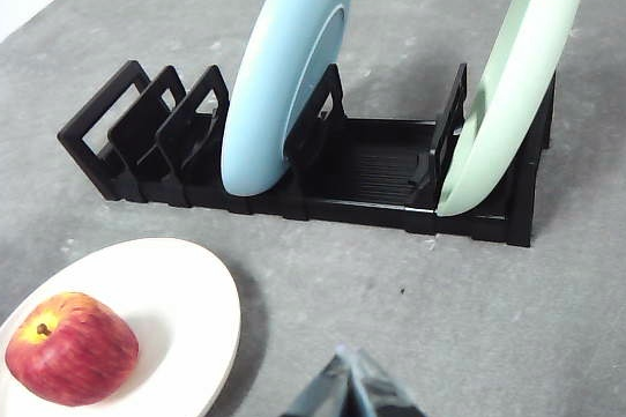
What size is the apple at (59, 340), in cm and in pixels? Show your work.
Real size ≈ 7.4 cm
Edges: (30, 313), (114, 390)
Apparent size = sqrt((114 - 30)^2 + (390 - 313)^2) = 114 px
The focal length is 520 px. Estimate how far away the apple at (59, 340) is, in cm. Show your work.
Distance = focal length * real size / apparent size = 520 * 7.4 / 114 = 33.8 cm
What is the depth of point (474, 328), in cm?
34.2
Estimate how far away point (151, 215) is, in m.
0.487
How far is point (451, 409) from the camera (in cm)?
31.3
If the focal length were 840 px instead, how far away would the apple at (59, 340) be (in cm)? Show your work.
Distance = focal length * real size / apparent size = 840 * 7.4 / 114 = 54.5 cm
